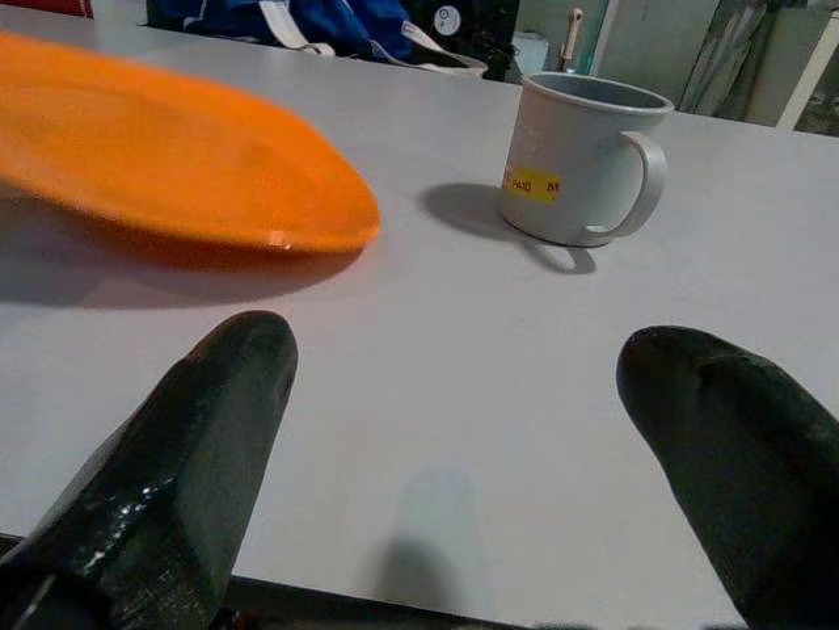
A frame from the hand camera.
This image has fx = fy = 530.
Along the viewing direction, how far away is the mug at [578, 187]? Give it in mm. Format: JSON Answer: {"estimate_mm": 269}
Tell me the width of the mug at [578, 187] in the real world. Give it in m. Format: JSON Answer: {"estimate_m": 0.082}
